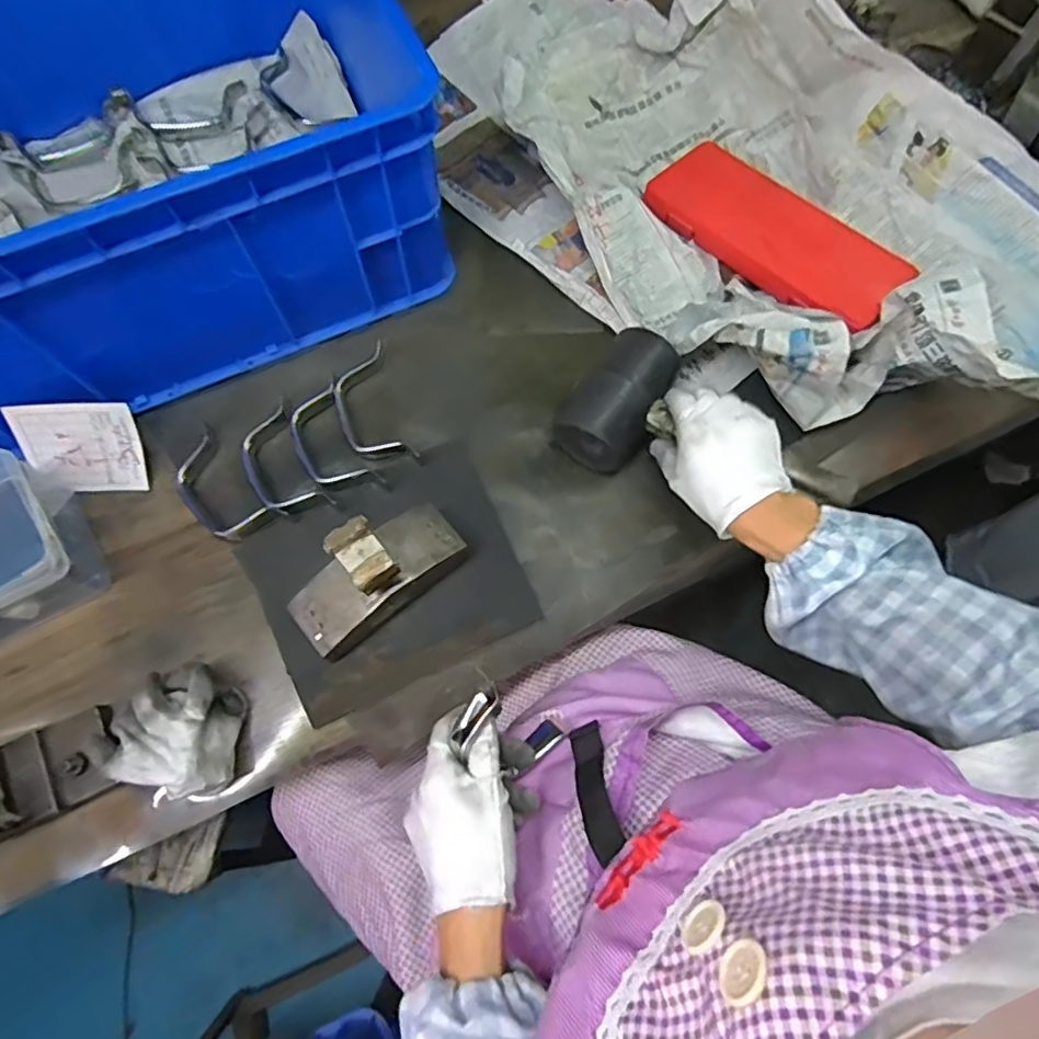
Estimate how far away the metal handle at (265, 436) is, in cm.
55.6
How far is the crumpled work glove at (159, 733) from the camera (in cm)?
48.1
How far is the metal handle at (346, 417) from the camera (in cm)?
58.2
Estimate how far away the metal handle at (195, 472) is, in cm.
55.4
